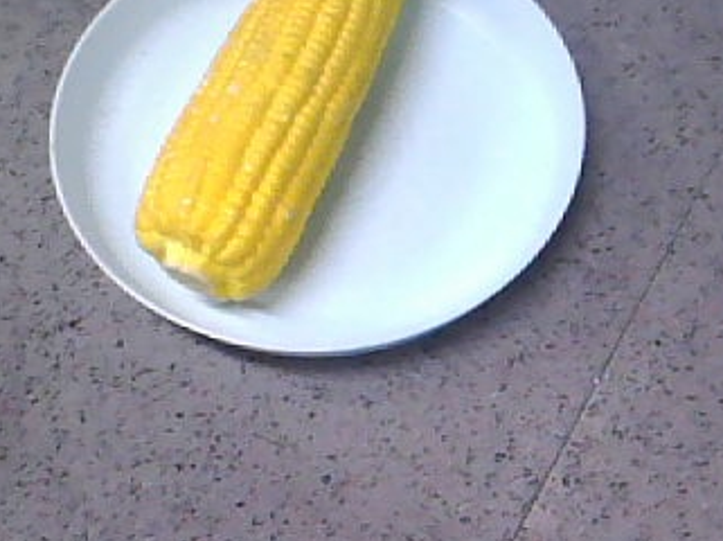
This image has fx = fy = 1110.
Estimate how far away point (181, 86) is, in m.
0.41
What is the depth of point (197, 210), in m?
0.34
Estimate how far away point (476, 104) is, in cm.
41.0
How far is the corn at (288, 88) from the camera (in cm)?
35.2
